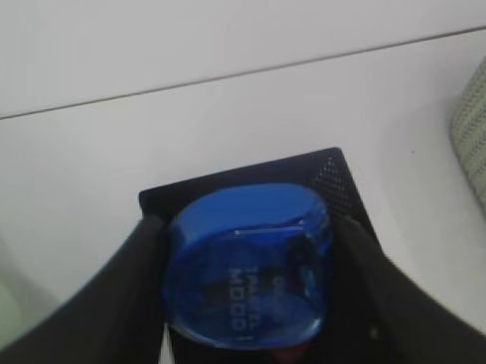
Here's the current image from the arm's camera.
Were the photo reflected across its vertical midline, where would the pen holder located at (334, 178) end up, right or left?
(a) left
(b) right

(a)

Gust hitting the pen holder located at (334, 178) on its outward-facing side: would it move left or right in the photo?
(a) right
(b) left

(b)

